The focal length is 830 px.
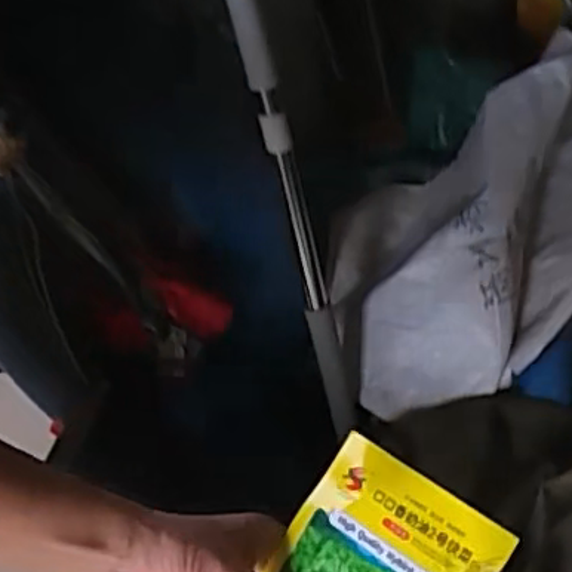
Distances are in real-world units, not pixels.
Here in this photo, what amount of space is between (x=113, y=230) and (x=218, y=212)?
0.20 meters

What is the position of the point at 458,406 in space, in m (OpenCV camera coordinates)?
(0.216, 0.151, 1.002)

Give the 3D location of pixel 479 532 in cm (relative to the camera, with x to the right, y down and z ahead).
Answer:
(11.4, 14.5, 46.5)

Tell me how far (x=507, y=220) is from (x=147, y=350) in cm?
44.8

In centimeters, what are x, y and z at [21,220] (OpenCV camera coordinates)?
(-22.5, -5.5, 77.6)

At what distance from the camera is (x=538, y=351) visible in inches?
39.32

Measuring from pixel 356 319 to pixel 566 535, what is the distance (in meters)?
0.39

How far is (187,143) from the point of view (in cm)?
90.0

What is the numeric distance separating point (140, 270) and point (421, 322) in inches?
14.56

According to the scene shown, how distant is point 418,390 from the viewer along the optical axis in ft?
3.33

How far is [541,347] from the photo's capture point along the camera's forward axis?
1.00m

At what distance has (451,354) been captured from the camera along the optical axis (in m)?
0.99

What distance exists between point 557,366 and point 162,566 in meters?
0.67

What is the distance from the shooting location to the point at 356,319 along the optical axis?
107.1 centimetres

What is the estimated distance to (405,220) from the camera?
1.13m

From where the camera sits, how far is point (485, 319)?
98.2 cm

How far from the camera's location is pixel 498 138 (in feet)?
3.55
